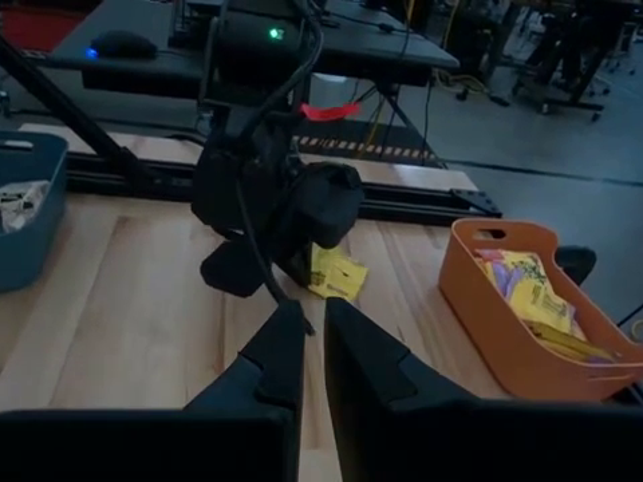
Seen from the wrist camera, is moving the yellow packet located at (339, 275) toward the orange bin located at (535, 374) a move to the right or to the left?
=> Right.
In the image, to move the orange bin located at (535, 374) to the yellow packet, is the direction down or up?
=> Up.
